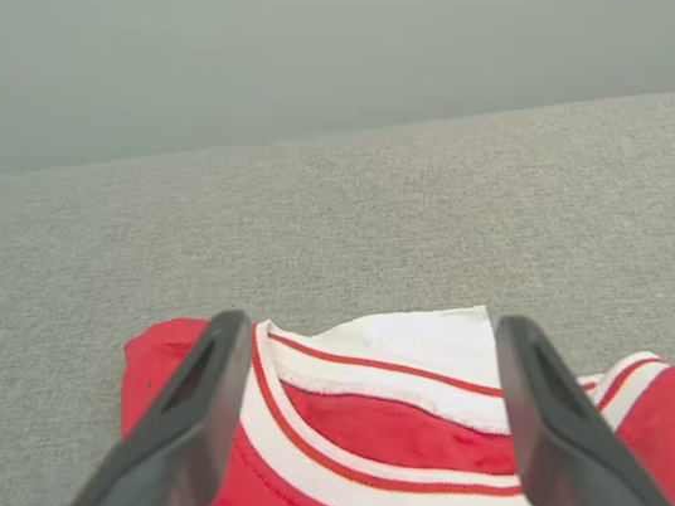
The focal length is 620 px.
Which is the more faraway one, the spot at pixel (113,247) or the spot at pixel (294,340)?
=> The spot at pixel (113,247).
Camera distance of the spot at pixel (446,349)? [metres]
=> 0.234m.
For this image, determine the depth of the spot at pixel (19,66). [metres]
=> 0.649m.
Which is closer to where the photo was taken from, the spot at pixel (487,161) or the spot at pixel (596,263)?
=> The spot at pixel (596,263).
Using depth, how far is the spot at pixel (19,66) from the spot at pixel (446,349)? [metres]
=> 0.602m.
Q: distance between the spot at pixel (596,263) and the spot at pixel (487,161)? [metres]
=> 0.109m.
